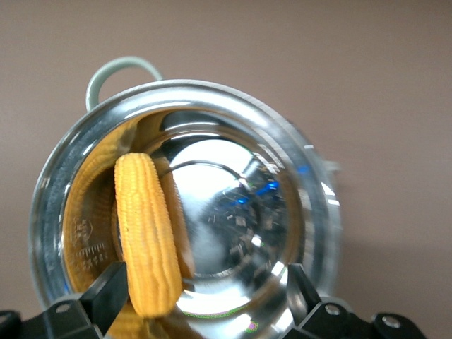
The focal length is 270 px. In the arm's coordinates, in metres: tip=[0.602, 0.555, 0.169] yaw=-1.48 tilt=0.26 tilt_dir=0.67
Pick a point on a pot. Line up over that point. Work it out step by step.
Pot: at (311, 183)
Spot straight below the gripper: (233, 239)
Offset right in the image ≈ 0.068 m
Offset up in the image ≈ 0.053 m
Image right, in the arm's axes = (cos(yaw), sin(yaw)) = (cos(-1.48), sin(-1.48)) = (0.091, -0.996)
Image up, in the arm's axes = (-sin(yaw), cos(yaw)) = (0.996, 0.091)
Move = offset right × image right + offset up × image up = 0.068 × (0.091, -0.996) + 0.053 × (0.996, 0.091) = (0.059, -0.063) m
Goal = tip + move = (0.602, 0.555) + (0.059, -0.063) = (0.661, 0.492) m
Length of the move = √(0.059² + (-0.063)²) = 0.086 m
Lined up before moving (within 0.02 m)? 0.086 ≥ 0.02, so no
